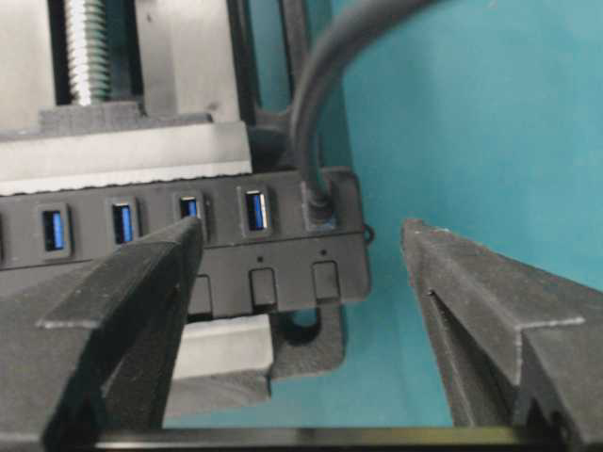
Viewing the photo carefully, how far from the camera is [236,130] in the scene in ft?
0.655

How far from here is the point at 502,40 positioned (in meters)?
0.271

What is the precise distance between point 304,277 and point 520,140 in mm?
130

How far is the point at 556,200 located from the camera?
26.7 cm

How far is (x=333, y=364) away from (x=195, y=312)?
0.071m

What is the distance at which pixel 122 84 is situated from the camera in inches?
9.70

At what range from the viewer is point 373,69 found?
0.265 metres

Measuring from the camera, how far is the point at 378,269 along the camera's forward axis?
0.257 meters

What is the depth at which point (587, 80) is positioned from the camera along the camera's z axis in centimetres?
27.3

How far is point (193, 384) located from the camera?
0.196 m

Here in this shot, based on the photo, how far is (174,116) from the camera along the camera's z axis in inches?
8.05

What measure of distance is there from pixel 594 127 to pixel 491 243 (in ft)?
0.233

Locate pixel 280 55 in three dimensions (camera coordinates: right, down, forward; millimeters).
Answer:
(-8, -77, 262)

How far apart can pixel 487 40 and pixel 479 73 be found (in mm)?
16

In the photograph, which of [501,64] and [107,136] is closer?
[107,136]

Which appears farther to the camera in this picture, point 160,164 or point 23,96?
point 23,96

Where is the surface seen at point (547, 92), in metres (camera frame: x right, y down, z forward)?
(0.110, -0.063, 0.270)

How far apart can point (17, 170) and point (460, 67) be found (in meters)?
0.184

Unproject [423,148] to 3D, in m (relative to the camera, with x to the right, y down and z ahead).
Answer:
(0.054, -0.037, 0.263)

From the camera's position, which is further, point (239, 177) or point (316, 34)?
point (316, 34)

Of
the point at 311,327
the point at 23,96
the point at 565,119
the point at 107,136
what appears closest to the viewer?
the point at 107,136

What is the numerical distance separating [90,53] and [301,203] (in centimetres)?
8.9

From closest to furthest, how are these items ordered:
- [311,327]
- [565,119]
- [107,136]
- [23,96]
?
[107,136], [23,96], [311,327], [565,119]
